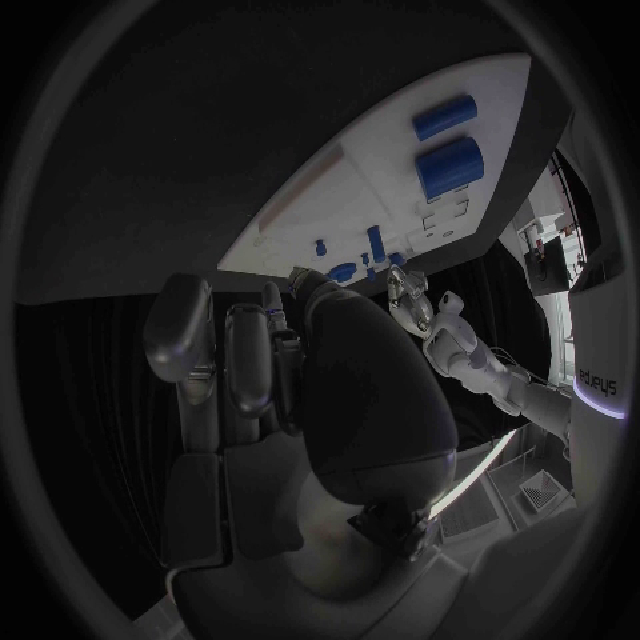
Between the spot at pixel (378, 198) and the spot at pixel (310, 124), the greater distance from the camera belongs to the spot at pixel (378, 198).
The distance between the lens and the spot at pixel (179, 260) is 202 mm.
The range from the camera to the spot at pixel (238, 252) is 221 mm.
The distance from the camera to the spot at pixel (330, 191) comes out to 143 mm.
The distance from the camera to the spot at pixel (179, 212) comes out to 134 mm.
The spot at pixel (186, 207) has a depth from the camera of 132 mm.
